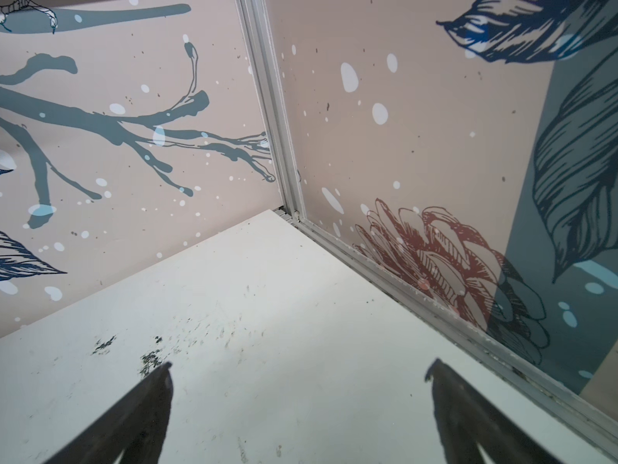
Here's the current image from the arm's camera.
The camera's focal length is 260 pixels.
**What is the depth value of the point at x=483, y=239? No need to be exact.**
11 inches

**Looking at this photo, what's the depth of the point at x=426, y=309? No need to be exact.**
14 inches

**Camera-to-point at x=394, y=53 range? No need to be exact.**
10 inches

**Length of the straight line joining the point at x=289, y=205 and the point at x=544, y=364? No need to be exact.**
19 inches

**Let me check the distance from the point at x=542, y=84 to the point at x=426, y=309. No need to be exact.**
10 inches

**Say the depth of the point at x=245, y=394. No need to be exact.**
11 inches

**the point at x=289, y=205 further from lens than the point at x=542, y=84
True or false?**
true

